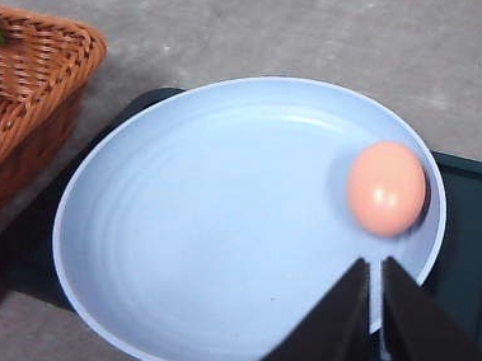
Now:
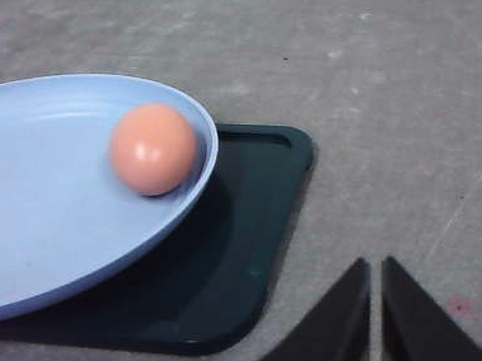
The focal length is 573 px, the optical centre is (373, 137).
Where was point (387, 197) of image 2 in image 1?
out of view
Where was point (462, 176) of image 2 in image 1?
out of view
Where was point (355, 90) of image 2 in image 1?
out of view
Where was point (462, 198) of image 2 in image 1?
out of view
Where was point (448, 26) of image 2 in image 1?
out of view
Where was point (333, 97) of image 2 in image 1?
out of view
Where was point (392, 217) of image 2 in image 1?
out of view
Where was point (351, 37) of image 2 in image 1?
out of view
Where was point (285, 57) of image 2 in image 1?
out of view
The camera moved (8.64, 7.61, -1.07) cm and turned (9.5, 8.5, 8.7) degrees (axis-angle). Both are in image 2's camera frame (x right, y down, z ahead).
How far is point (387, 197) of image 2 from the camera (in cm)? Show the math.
In image 1: out of view, so can't triangulate
Estimated depth: about 32.2 cm
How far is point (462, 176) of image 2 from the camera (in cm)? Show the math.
In image 1: out of view, so can't triangulate
Estimated depth: about 33.7 cm
